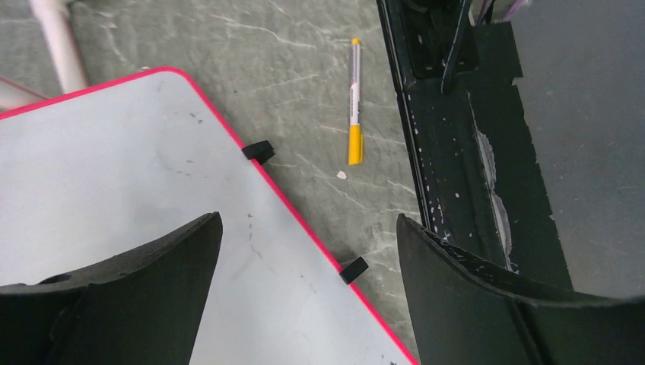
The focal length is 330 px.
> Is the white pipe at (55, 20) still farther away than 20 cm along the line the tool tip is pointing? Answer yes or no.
yes
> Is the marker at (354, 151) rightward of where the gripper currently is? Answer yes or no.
yes
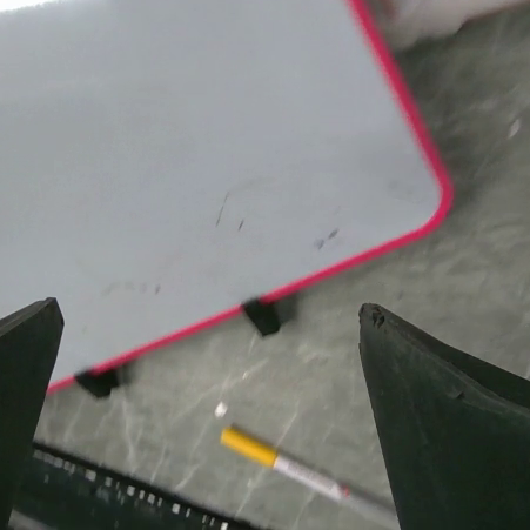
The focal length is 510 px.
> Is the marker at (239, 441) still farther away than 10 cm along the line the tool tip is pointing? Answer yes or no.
no
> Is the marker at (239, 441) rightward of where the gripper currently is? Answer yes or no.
yes
